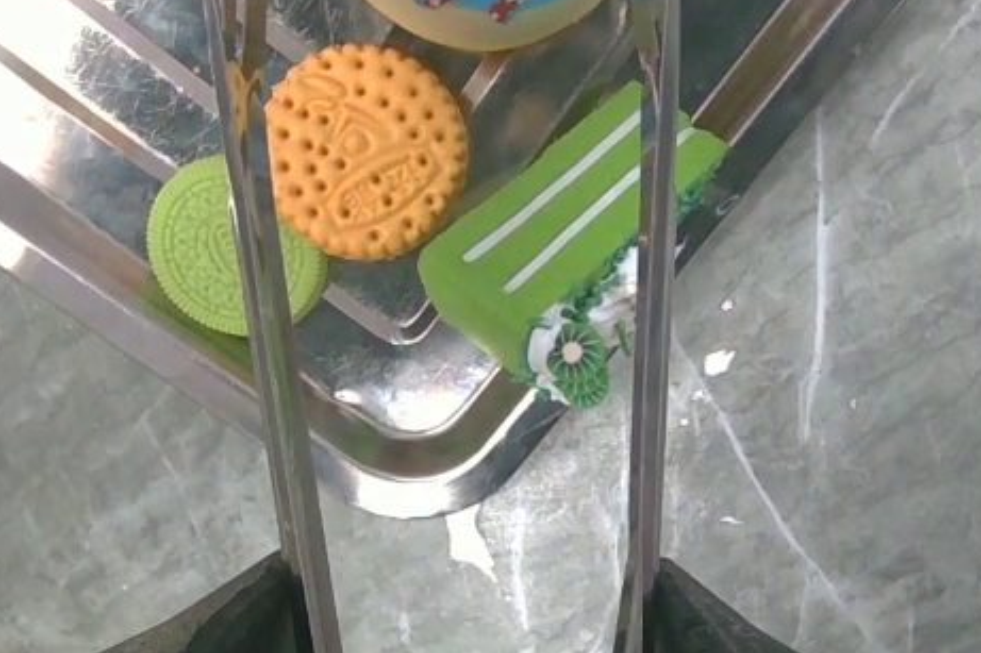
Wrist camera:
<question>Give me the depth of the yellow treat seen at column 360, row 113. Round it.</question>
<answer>0.21 m.</answer>
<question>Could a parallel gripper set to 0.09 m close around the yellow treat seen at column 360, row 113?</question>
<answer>Yep.</answer>
